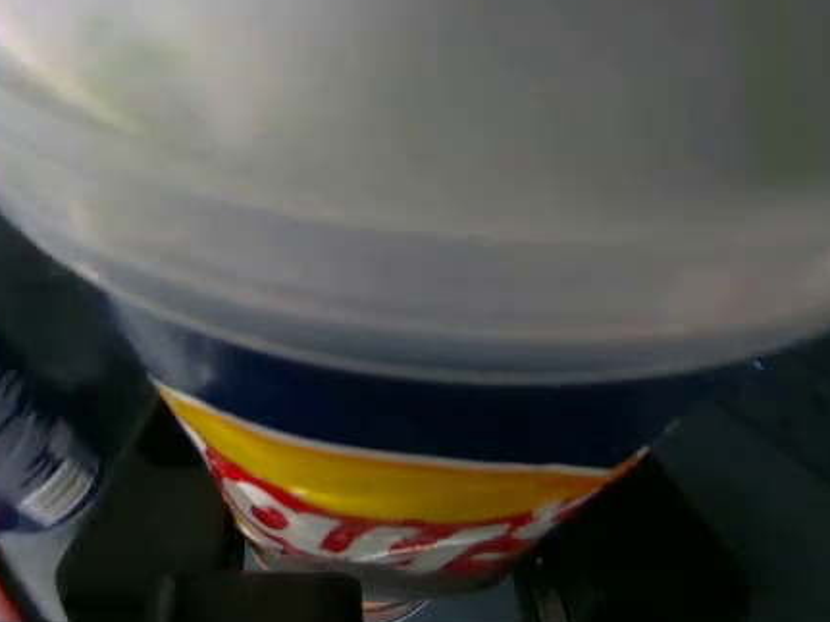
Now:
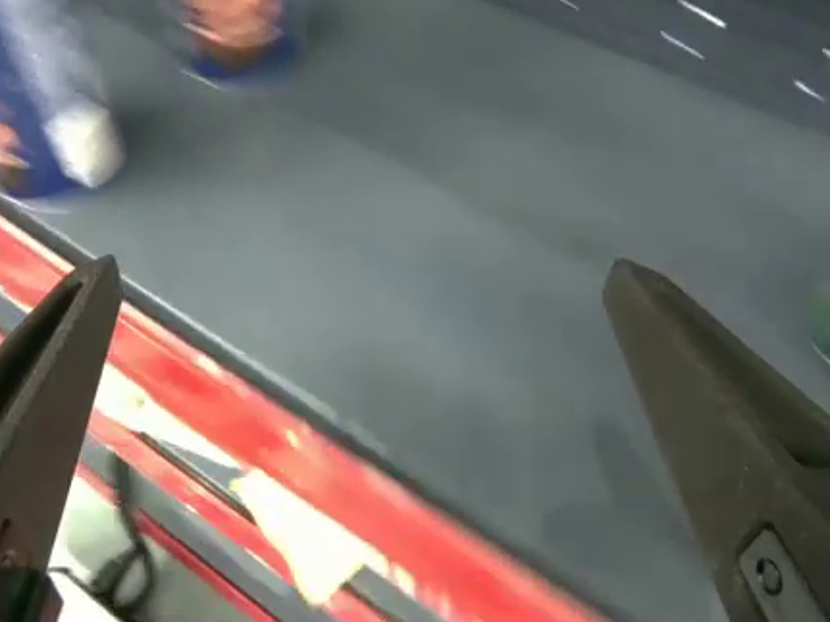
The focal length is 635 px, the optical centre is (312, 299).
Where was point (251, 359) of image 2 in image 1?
out of view
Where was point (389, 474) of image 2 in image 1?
out of view
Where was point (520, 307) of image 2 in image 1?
out of view
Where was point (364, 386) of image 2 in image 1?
out of view
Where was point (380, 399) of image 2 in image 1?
out of view
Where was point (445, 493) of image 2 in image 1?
out of view
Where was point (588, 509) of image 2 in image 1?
out of view
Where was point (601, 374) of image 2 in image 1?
out of view
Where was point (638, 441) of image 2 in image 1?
out of view
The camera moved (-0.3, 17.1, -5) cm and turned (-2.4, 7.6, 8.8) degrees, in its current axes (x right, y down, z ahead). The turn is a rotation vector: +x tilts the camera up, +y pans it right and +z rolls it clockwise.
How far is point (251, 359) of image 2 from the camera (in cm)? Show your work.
Same point in image 1: out of view, so can't triangulate
Depth by eye: about 25.5 cm
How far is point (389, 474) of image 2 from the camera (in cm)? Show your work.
Same point in image 1: out of view, so can't triangulate
Depth by eye: about 23.4 cm
